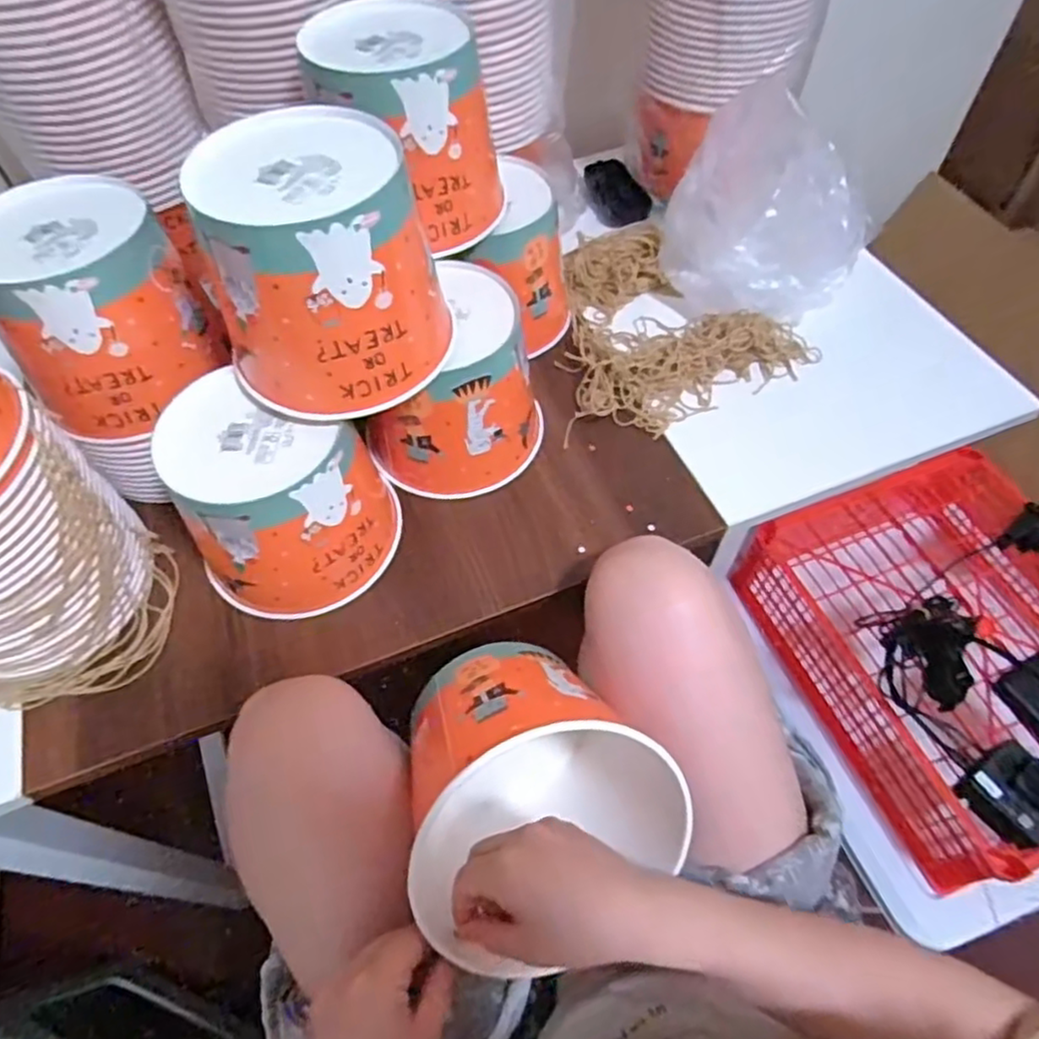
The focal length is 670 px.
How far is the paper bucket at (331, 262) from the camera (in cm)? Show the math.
Endpoints: (272, 110), (365, 417)
Real size ≈ 21.2 cm
Size in pixels = √((365 - 272)² + (417 - 110)²) = 321 px
Depth = focal length × real size / size in pixels = 670 × 21.2 / 321 = 44.2 cm
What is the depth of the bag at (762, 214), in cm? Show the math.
Endpoints: (777, 76), (777, 321)
Real size ≈ 23.0 cm
Size in pixels = 321 - 76 = 245 px
Depth = focal length × real size / size in pixels = 670 × 23.0 / 245 = 62.9 cm
